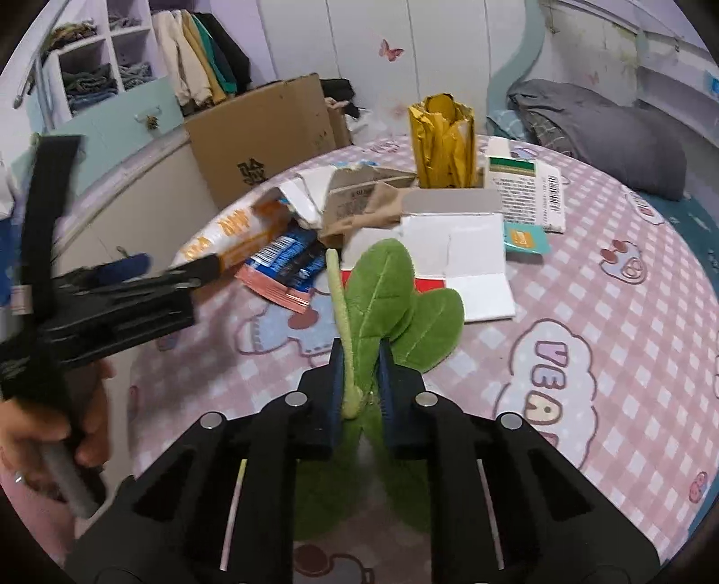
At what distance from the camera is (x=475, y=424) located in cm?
7.0

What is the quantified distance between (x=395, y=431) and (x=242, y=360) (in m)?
0.119

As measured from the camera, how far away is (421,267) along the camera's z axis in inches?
6.44

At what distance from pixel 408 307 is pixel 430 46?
1493mm

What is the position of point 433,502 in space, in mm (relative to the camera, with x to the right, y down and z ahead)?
(16, 50, 45)

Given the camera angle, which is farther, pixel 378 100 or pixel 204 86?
pixel 378 100

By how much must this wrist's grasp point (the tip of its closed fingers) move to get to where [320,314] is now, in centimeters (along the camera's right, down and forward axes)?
(-2.7, -1.3, 4.1)

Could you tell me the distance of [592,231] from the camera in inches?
7.06

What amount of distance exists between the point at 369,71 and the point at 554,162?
1.270 m

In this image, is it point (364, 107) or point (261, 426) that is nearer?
point (261, 426)

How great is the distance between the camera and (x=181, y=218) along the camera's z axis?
81.1 cm

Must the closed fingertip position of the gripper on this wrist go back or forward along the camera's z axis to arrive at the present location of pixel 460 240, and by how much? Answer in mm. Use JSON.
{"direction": "forward", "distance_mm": 30}

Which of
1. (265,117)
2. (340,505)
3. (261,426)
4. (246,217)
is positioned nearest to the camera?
(261,426)

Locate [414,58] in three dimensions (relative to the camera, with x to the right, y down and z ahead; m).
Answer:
(0.265, -1.104, 1.061)

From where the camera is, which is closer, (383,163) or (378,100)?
(383,163)

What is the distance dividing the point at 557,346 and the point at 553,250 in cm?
8.6

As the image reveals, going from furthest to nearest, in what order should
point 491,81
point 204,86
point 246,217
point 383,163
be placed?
point 491,81 → point 204,86 → point 383,163 → point 246,217

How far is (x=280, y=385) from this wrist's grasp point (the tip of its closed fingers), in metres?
0.052

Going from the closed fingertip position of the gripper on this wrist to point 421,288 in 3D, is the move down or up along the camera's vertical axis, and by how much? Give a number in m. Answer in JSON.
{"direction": "up", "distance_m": 0.030}

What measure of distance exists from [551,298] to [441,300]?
0.268ft

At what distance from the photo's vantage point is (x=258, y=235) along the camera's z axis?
0.209 meters

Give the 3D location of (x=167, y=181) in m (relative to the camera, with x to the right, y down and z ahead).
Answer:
(-0.656, -0.321, 0.728)

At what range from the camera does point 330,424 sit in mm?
69

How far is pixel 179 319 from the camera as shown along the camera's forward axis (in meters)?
0.109

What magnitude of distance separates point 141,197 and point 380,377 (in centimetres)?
90.8

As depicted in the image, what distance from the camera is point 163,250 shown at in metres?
0.734

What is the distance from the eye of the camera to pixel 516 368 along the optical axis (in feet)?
0.397
